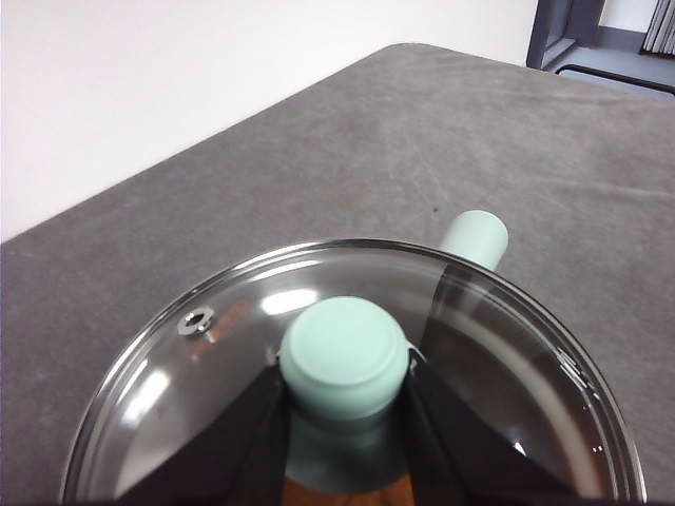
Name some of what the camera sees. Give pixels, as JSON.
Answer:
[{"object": "glass lid", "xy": [505, 363]}]

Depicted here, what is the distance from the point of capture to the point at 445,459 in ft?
0.248

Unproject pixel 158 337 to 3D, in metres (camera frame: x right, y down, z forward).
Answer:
(-0.066, 0.030, 0.170)

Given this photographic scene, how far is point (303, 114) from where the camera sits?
0.605 metres

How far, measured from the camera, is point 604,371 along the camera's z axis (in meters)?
0.322

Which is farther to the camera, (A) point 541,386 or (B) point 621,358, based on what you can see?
(B) point 621,358

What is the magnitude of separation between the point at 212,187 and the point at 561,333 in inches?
15.75

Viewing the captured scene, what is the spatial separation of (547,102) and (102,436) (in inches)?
24.42

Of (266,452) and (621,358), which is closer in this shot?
(266,452)

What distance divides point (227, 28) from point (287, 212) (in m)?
0.231

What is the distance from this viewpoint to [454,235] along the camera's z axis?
9.67 inches

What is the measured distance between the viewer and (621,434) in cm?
13.8

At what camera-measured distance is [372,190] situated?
18.96 inches

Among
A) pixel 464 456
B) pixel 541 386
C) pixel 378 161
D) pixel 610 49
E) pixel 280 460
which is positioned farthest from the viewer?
pixel 610 49

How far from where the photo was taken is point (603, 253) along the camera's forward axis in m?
0.404

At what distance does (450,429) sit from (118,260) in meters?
0.392

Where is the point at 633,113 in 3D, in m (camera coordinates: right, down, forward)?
(0.348, -0.170, 0.582)

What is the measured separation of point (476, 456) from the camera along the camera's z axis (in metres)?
0.075
